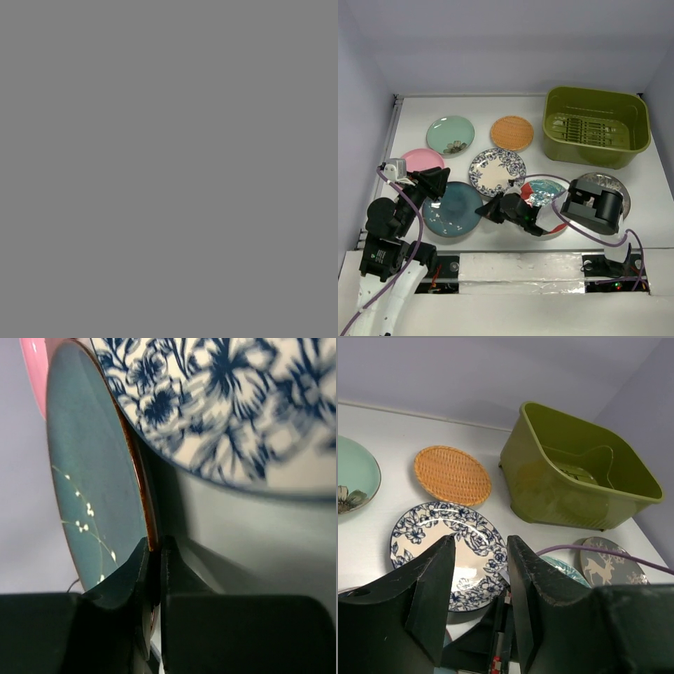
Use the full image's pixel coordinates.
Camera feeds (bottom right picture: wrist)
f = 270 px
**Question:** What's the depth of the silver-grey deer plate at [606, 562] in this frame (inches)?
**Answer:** 26.7 inches

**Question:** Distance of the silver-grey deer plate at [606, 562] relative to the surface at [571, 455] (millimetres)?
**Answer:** 327 millimetres

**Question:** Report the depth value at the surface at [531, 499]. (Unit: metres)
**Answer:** 0.581 metres

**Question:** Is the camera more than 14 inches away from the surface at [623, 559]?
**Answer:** yep

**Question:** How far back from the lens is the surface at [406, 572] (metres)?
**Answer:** 0.089 metres

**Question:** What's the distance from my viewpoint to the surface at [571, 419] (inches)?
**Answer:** 28.4 inches

